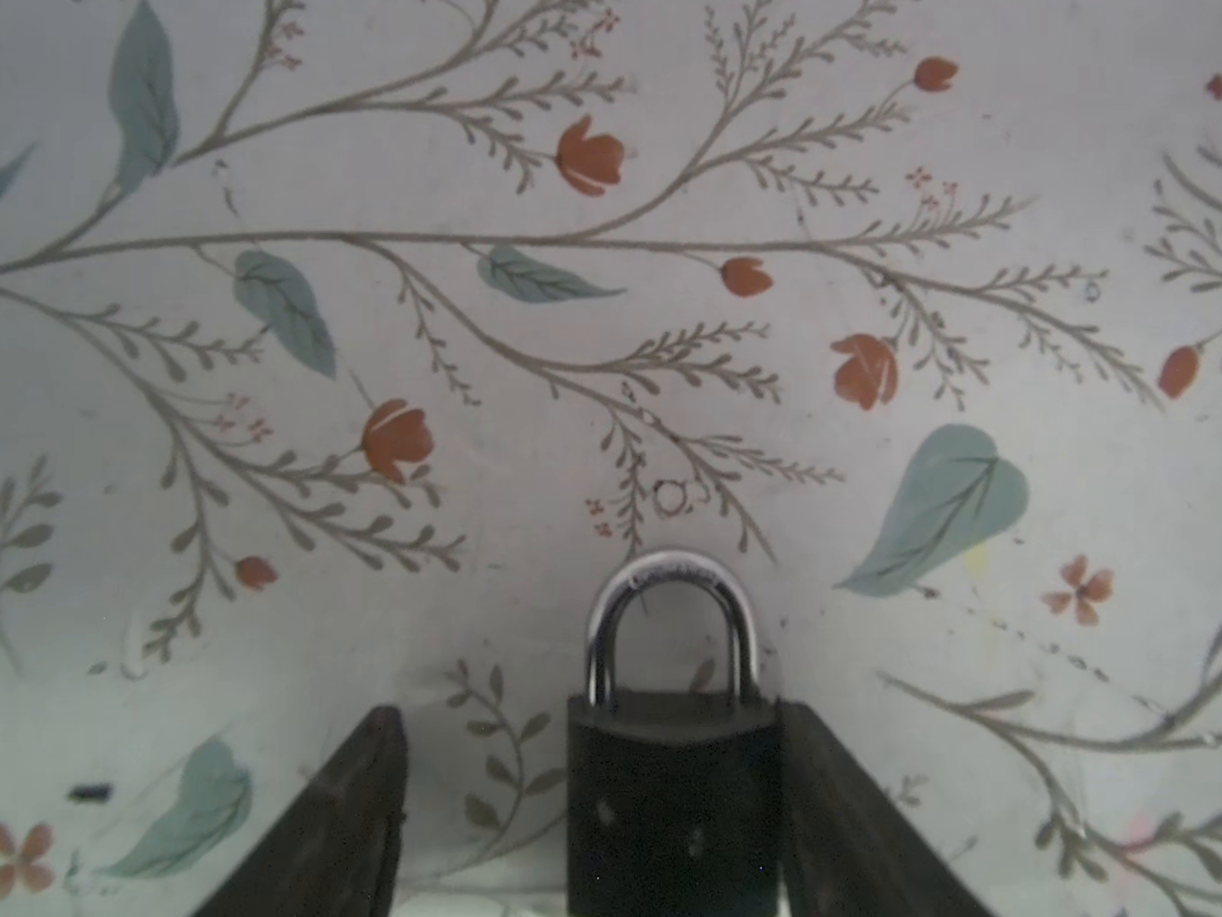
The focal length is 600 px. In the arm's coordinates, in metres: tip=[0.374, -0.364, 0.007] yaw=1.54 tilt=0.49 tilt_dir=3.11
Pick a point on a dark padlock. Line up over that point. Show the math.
Dark padlock: at (674, 758)
Going straight down, the gripper lands at: (592, 744)
Offset right in the image ≈ 0.011 m
Offset up in the image ≈ 0.003 m
Image right, in the arm's axes = (cos(yaw), sin(yaw)) = (cos(1.54), sin(1.54)) = (0.031, 1.000)
Image up, in the arm's axes = (-sin(yaw), cos(yaw)) = (-1.000, 0.031)
Move = offset right * image right + offset up * image up = 0.011 * (0.031, 1.000) + 0.003 * (-1.000, 0.031) = (-0.003, 0.011) m
New position = tip + move = (0.374, -0.364) + (-0.003, 0.011) = (0.371, -0.353) m
Distance to move = sqrt((-0.003)^2 + 0.011^2) = 0.011 m
Lined up to begin with (within 0.02 m)? 0.011 < 0.02, so yes
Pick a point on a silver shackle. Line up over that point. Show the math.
Silver shackle: at (656, 568)
Going straight down, the gripper lands at: (592, 744)
Offset right in the image ≈ 0.010 m
Offset up in the image ≈ 0.024 m
Image right, in the arm's axes = (cos(yaw), sin(yaw)) = (cos(1.54), sin(1.54)) = (0.031, 1.000)
Image up, in the arm's axes = (-sin(yaw), cos(yaw)) = (-1.000, 0.031)
Move = offset right * image right + offset up * image up = 0.010 * (0.031, 1.000) + 0.024 * (-1.000, 0.031) = (-0.024, 0.011) m
New position = tip + move = (0.374, -0.364) + (-0.024, 0.011) = (0.350, -0.353) m
Distance to move = sqrt((-0.024)^2 + 0.011^2) = 0.026 m
Lined up to begin with (within 0.02 m)? 0.026 >= 0.02, so no
